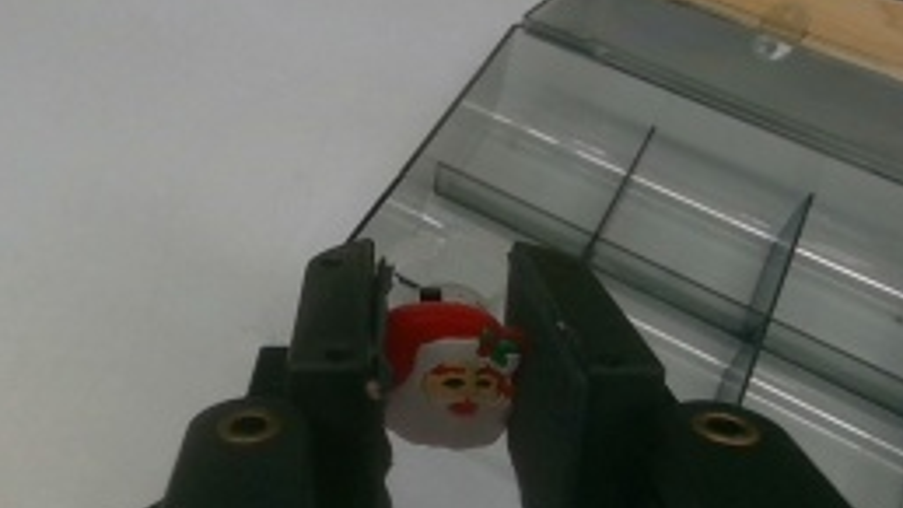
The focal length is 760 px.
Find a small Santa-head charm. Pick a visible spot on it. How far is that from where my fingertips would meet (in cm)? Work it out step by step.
Where the fingertips would meet: pixel (426, 313), depth ≈ 11.2 cm
Small Santa-head charm: pixel (453, 348), depth ≈ 9.2 cm
Forward = object depth − fingertip depth = 9.2 − 11.2 = -2.0 cm
Right of the fingertips ≈ 0.2 cm
Down from the fingertips ≈ 0.3 cm
Straight-line distance = √(forward² + right² + down²) = √((-2.0)² + 0.2² + 0.3²) = 2.0 cm
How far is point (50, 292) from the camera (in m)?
0.266
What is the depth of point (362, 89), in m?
0.325
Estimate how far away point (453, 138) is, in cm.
27.1
